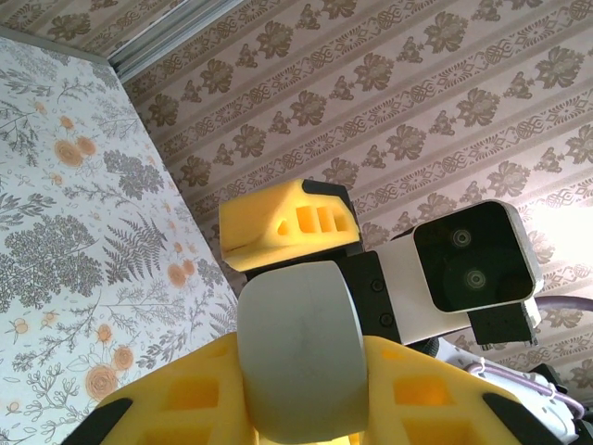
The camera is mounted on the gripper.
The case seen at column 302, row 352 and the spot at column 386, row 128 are 65.5 cm apart.
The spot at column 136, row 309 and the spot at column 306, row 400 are 48.2 cm apart.
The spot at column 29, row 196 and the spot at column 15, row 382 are 20.5 cm apart.
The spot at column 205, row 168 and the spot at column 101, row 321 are 40.2 cm apart.
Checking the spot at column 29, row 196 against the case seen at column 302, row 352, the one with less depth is the case seen at column 302, row 352.
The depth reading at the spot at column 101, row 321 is 43.3 cm.
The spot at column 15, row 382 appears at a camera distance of 32.6 cm.
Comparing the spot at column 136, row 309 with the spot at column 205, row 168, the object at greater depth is the spot at column 205, row 168.
